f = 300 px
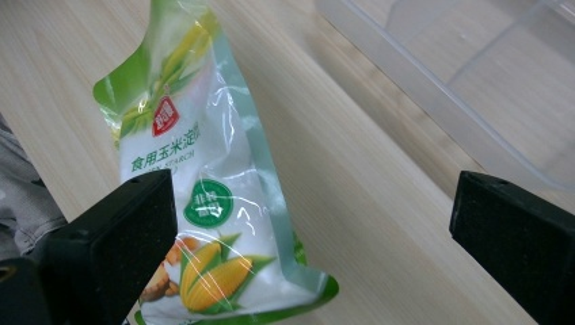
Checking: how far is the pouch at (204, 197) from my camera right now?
15.2 centimetres
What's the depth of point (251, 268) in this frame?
14.2 centimetres
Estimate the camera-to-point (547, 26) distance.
21.5 centimetres
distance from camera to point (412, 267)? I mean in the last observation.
19.5 centimetres
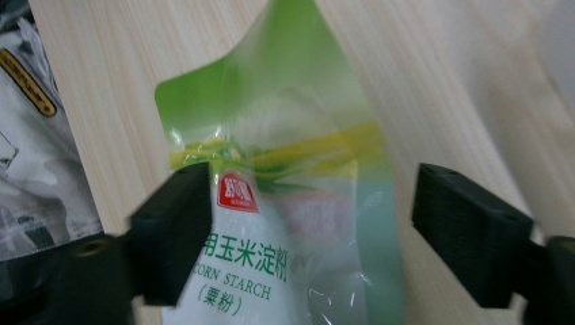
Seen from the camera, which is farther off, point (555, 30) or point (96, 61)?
Point (96, 61)
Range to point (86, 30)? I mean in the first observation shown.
27.0 centimetres
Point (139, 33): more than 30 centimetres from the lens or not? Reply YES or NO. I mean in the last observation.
NO
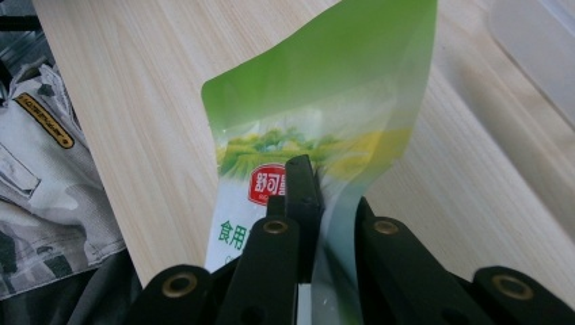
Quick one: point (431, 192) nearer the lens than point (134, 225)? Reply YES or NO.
YES
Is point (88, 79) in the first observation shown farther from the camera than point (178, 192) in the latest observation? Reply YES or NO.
YES
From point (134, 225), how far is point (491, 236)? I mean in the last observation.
22.1 centimetres
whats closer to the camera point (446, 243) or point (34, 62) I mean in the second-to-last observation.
Point (446, 243)
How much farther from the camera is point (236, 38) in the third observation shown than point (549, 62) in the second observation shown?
7.1 centimetres
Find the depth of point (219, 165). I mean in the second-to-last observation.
17.5 centimetres
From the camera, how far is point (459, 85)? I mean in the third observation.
16.4 centimetres
